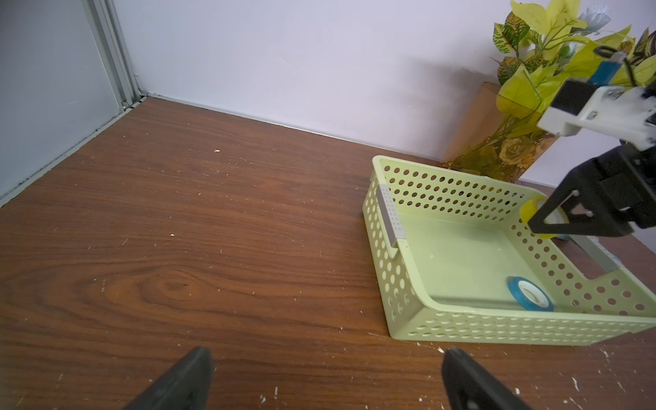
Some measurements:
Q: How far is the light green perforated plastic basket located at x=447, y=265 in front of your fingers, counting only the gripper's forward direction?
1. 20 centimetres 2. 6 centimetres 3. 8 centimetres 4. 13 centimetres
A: 1. 20 centimetres
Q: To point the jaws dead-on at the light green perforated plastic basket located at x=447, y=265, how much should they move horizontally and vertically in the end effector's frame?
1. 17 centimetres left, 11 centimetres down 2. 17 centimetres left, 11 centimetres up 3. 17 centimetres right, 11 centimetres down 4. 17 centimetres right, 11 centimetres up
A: 3. 17 centimetres right, 11 centimetres down
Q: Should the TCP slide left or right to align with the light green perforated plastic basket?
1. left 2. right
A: 2. right
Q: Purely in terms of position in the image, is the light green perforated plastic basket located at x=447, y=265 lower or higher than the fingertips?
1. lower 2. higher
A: 2. higher
